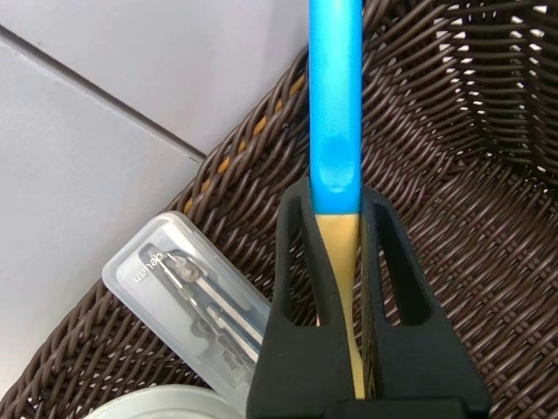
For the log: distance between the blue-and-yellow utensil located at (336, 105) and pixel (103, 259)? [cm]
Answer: 13.5 cm
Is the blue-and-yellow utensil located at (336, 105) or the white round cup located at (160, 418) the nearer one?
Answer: The blue-and-yellow utensil
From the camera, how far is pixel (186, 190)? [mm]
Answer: 172 mm
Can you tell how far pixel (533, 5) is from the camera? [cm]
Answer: 12.6 cm
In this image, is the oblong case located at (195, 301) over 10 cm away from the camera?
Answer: Yes
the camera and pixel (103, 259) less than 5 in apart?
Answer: No
